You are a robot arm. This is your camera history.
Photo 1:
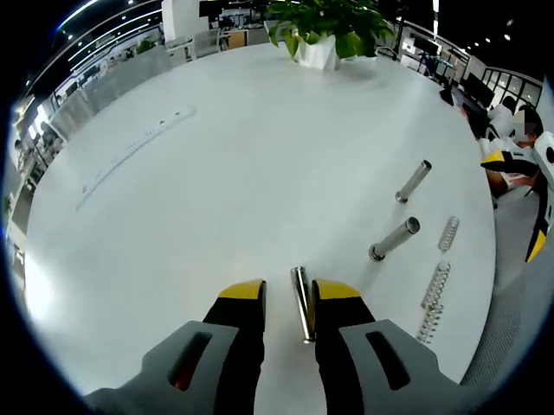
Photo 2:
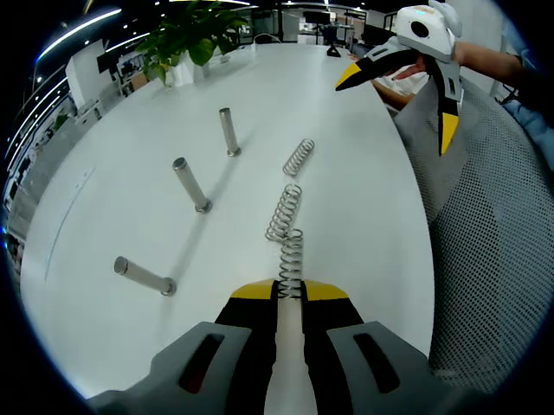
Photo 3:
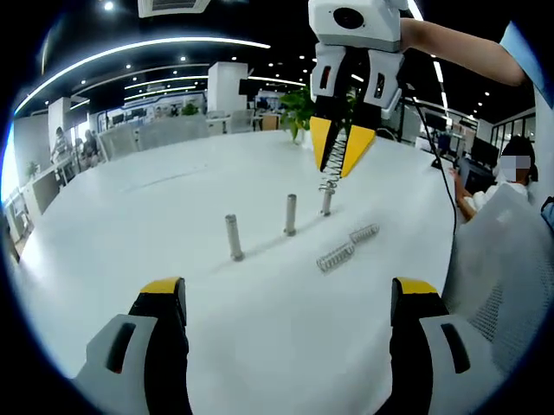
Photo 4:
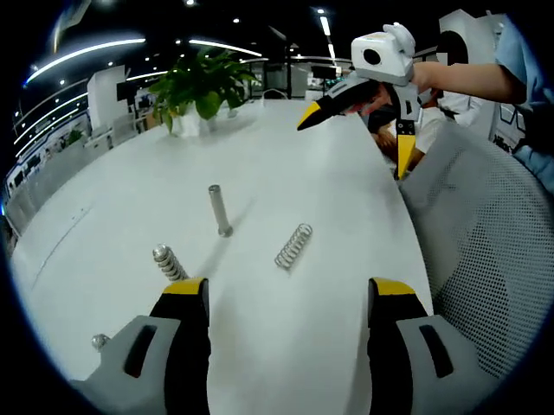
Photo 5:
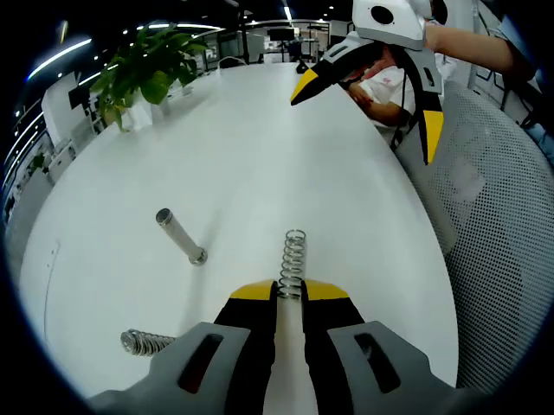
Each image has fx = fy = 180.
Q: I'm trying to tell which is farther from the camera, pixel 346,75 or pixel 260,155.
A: Pixel 260,155
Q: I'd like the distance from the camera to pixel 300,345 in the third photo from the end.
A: 12.2 cm
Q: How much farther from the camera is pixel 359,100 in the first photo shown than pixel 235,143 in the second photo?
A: 12.9 cm
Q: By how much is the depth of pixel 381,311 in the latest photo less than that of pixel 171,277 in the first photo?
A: 2.8 cm
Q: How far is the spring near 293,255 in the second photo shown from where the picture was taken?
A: 14.0 cm
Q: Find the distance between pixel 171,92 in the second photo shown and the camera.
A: 43.4 cm
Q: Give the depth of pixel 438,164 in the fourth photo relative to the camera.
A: 20.1 cm
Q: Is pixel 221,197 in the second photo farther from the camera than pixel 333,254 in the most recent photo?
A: Yes
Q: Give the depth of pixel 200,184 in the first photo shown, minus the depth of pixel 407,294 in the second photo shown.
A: 7.8 cm
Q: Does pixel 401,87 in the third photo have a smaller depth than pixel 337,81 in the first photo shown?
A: Yes
